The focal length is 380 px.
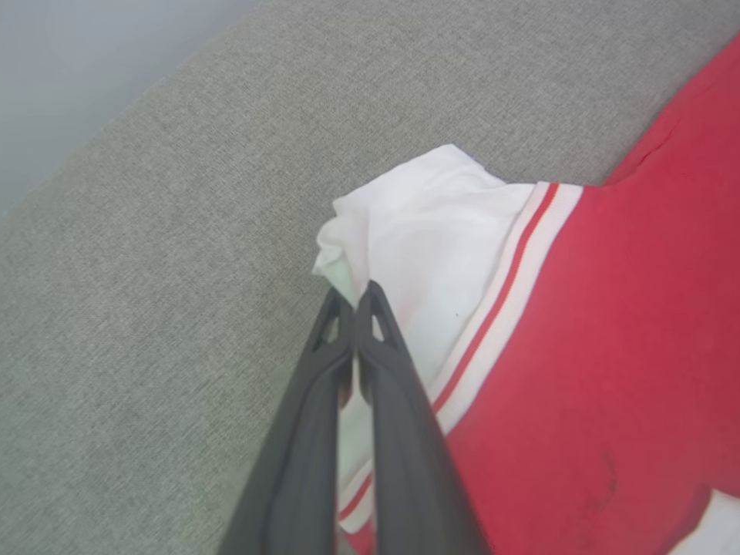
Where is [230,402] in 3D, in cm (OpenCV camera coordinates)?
(-6.0, 5.4, 16.5)

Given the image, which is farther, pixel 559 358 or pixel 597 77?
pixel 597 77

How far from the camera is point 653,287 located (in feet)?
0.553

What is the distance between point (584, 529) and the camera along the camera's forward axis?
0.471 feet

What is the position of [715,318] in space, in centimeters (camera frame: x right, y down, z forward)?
(15.6, 1.9, 16.4)

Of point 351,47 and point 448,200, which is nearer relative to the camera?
point 448,200

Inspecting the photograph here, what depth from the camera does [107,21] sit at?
0.275 m

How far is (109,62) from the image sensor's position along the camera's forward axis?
29.9 cm

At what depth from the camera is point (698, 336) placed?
0.534 feet

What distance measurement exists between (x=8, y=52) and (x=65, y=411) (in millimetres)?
257

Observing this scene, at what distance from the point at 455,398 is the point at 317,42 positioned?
0.204 metres

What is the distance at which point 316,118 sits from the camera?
0.197 metres

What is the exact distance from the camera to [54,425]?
16.7 centimetres

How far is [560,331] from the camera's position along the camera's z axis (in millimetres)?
163

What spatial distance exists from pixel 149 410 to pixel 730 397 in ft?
0.825

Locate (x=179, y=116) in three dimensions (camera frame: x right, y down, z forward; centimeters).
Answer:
(-10.6, -9.0, 20.5)

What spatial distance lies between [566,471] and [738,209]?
154mm

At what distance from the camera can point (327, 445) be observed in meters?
0.064

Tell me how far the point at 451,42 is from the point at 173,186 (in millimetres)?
170

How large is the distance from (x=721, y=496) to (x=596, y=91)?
0.195m

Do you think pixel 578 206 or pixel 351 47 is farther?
pixel 351 47
